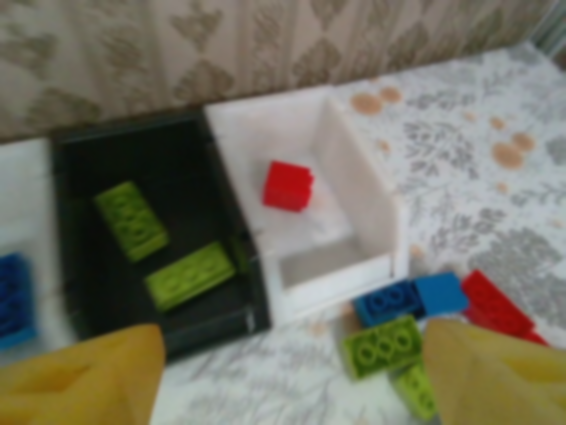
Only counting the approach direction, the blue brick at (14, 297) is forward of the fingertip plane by 0.13 m.
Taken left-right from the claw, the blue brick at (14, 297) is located 0.20 m left.
